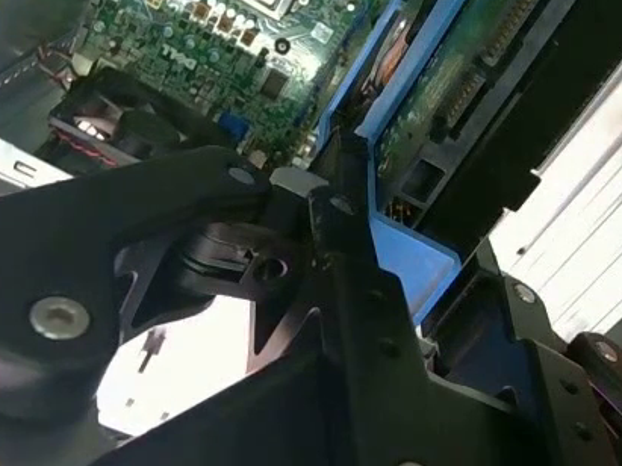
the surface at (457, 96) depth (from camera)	12.4cm
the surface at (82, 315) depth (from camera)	7.4cm
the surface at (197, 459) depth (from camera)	6.8cm
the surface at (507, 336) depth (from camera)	11.2cm
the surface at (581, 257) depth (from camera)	54.8cm
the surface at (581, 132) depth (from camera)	48.3cm
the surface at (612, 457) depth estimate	8.3cm
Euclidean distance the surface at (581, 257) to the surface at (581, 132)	13.0cm
